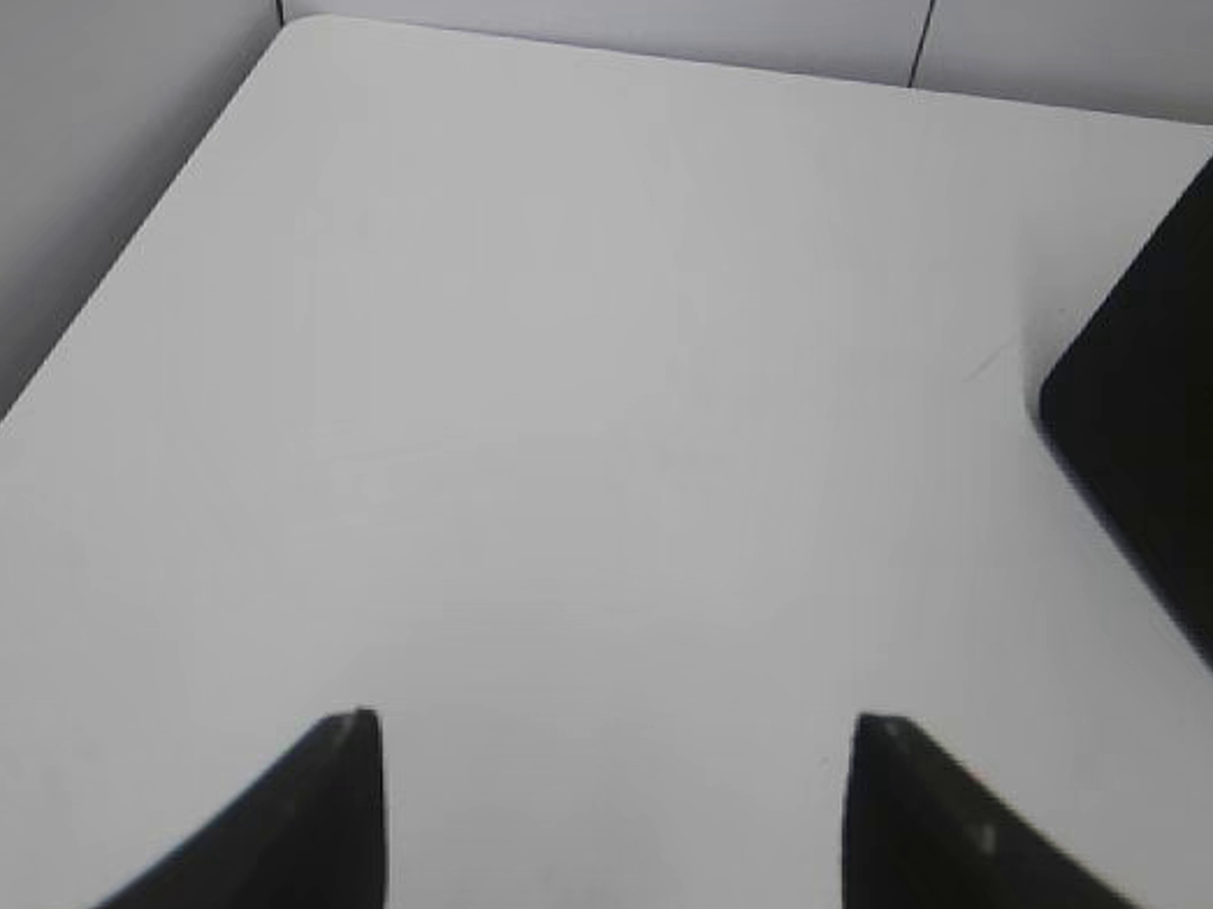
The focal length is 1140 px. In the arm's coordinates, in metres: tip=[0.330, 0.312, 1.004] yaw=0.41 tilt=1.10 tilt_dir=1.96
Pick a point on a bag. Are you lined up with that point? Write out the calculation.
Bag: pixel (1186, 409)
Where the gripper would land if lowered vertically: below the picture
Offset right in the picture: about 0.217 m
Offset up in the picture: about 0.244 m
Picture right, in the arm's axes = (cos(yaw), sin(yaw)) = (cos(0.41), sin(0.41)) = (0.917, 0.399)
Picture up, in the arm's axes = (-sin(yaw), cos(yaw)) = (-0.399, 0.917)
Move = offset right * picture right + offset up * picture up = 0.217 * (0.917, 0.399) + 0.244 * (-0.399, 0.917) = (0.102, 0.310) m
Goal = tip + move = (0.330, 0.312) + (0.102, 0.310) = (0.432, 0.622) m
Length of the move = sqrt(0.102^2 + 0.310^2) = 0.326 m
Lined up (within 0.02 m)? 0.326 >= 0.02, so no
